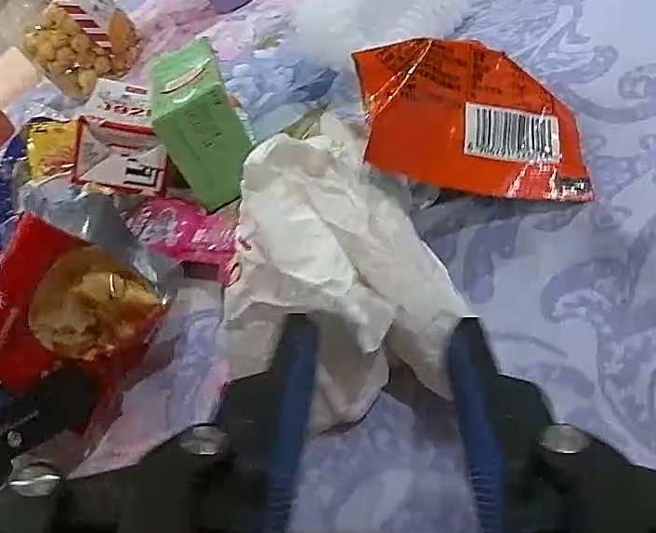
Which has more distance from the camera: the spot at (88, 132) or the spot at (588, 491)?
spot at (88, 132)
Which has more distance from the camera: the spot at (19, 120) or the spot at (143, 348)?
spot at (19, 120)
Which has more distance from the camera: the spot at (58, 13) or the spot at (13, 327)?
spot at (58, 13)
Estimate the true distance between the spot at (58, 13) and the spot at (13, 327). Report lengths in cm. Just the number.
35.4
